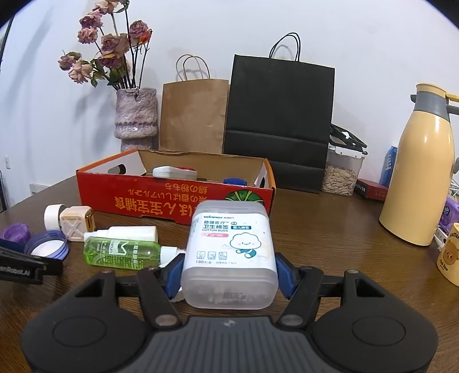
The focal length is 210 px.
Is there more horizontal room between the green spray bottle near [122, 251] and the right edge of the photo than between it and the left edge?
Yes
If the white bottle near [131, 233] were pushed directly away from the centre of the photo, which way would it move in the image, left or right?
Left
